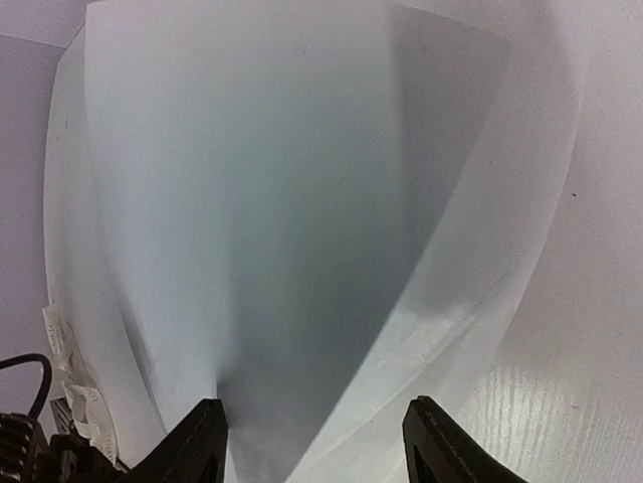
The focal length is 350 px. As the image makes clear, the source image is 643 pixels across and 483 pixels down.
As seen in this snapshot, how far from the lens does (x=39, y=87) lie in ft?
1.671

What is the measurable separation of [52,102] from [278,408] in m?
0.707

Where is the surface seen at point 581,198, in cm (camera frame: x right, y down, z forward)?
(10.6, -1.7, 10.9)

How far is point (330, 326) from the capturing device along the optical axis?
0.580ft

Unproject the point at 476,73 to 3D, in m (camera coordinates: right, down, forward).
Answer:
(0.072, -0.074, 0.129)

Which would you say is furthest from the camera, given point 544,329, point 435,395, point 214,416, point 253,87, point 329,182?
point 253,87

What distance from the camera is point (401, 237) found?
15.4 centimetres

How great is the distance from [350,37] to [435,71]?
0.053 m

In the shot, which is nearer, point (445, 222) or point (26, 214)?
point (445, 222)

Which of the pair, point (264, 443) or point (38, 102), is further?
point (38, 102)

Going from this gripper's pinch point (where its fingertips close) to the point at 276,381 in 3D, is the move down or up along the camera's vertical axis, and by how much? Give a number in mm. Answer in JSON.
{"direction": "down", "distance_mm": 33}

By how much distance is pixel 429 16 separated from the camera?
5.44 inches

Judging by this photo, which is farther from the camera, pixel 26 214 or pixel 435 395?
pixel 26 214

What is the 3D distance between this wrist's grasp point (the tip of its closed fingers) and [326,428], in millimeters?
104

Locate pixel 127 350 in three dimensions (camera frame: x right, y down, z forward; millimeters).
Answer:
(-199, 115, 319)

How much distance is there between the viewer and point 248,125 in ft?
0.657

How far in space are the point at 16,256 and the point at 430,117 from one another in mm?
710

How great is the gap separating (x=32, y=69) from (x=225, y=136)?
665mm

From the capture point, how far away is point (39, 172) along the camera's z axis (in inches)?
20.78

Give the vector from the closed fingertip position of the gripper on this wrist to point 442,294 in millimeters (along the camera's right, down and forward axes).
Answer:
(54, -28, 50)

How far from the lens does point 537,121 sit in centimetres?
11.7

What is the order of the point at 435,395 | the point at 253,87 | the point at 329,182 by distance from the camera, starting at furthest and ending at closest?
the point at 253,87
the point at 329,182
the point at 435,395

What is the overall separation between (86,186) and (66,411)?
487 mm

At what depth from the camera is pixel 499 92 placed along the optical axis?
125 mm

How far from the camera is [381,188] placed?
0.158 meters

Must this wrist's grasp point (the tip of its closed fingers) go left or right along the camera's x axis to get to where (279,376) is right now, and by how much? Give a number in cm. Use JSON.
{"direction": "left", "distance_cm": 2.3}

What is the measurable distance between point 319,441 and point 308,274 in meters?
0.102
